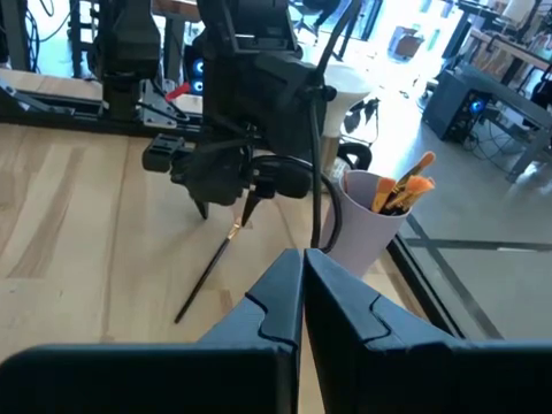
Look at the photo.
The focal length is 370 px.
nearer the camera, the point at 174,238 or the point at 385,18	The point at 174,238
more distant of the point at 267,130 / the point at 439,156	The point at 439,156
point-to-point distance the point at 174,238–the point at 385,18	4.88 metres
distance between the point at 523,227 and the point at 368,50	3.09 metres
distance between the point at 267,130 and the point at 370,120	2.69 metres
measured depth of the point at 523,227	2.46 metres
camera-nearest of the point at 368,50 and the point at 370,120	The point at 370,120
